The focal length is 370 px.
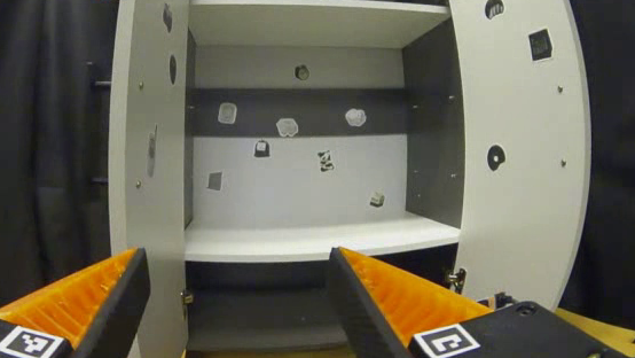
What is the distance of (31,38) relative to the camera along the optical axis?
0.603 meters

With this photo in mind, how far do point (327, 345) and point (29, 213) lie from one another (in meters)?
0.688

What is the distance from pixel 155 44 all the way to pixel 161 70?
3.8 centimetres

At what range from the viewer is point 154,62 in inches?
12.29

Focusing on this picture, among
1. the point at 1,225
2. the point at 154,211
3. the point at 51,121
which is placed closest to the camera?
the point at 154,211

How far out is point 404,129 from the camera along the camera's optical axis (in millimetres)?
828

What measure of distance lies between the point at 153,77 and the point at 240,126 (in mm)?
440

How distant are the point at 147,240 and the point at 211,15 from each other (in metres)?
0.458

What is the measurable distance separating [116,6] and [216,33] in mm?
340

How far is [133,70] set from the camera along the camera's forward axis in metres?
0.253

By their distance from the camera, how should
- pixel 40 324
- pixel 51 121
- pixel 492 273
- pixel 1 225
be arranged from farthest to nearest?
pixel 51 121
pixel 1 225
pixel 492 273
pixel 40 324

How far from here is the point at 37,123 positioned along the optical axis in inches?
26.14

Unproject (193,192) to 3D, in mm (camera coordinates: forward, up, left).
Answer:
(751, -39, 260)

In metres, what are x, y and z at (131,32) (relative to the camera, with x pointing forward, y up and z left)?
(0.238, 0.127, 0.145)

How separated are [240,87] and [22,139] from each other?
519 mm

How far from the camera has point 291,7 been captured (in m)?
0.541

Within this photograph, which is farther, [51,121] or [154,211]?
[51,121]

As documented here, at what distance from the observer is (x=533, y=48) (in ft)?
1.285

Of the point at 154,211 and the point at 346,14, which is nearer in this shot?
the point at 154,211

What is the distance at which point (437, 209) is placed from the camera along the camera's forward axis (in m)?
0.703

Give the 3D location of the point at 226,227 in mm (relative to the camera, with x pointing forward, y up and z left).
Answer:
(702, -113, 172)

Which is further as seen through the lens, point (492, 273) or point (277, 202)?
point (277, 202)

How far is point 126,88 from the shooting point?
24.3cm
